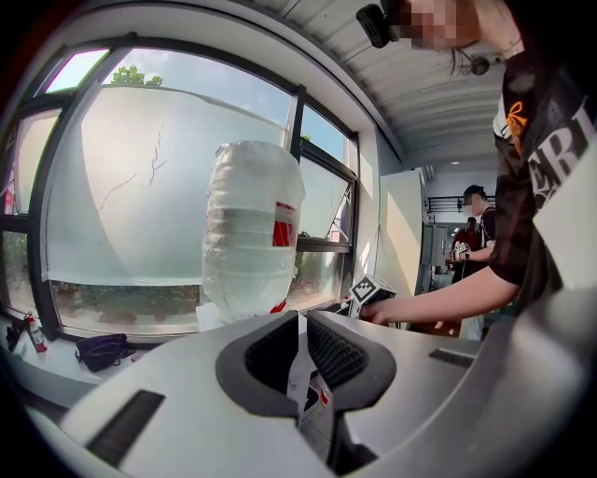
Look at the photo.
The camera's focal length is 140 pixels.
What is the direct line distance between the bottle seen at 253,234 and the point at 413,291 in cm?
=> 142.0 cm
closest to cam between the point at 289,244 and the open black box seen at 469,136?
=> I don't see an open black box.
